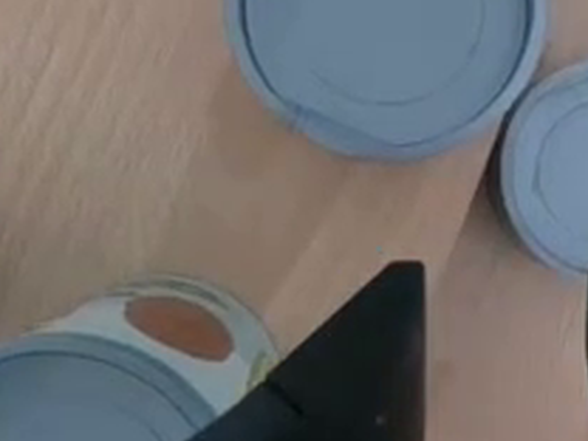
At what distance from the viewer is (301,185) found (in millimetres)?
238

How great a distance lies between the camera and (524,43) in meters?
0.177

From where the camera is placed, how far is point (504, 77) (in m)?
0.179

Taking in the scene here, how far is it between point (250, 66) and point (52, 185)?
3.11 inches

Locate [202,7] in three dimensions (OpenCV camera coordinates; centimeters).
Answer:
(-2.3, -5.5, 23.7)

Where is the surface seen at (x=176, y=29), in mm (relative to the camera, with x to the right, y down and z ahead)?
(-29, -49, 238)

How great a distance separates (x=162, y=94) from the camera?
0.239 meters

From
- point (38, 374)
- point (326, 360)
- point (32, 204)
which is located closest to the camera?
point (326, 360)

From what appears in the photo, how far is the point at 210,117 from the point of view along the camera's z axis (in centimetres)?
23.9

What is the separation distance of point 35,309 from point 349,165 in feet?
0.287

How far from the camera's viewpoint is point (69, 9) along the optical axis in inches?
9.45

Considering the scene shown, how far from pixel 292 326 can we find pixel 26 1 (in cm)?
10.7

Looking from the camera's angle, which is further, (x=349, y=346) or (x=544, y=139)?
(x=544, y=139)

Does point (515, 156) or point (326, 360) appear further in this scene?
point (515, 156)

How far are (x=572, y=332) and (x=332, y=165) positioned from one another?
3.97 inches

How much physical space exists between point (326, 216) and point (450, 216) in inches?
1.26

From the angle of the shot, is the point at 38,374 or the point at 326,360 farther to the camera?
the point at 38,374

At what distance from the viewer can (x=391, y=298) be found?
0.293 ft

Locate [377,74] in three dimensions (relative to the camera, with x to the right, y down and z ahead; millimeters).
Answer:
(18, -30, 188)

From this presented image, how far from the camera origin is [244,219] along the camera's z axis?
240 millimetres

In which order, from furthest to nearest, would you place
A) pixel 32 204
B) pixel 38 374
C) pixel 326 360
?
pixel 32 204
pixel 38 374
pixel 326 360

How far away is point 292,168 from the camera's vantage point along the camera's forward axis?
23.8 cm

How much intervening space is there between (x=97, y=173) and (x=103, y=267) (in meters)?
0.024
